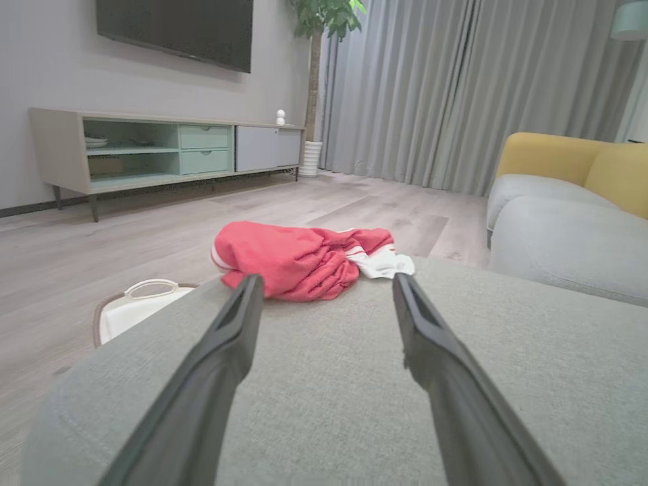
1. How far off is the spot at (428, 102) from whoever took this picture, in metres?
3.586
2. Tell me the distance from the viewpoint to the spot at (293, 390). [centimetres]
25.1
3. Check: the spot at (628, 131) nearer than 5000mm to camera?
Yes.
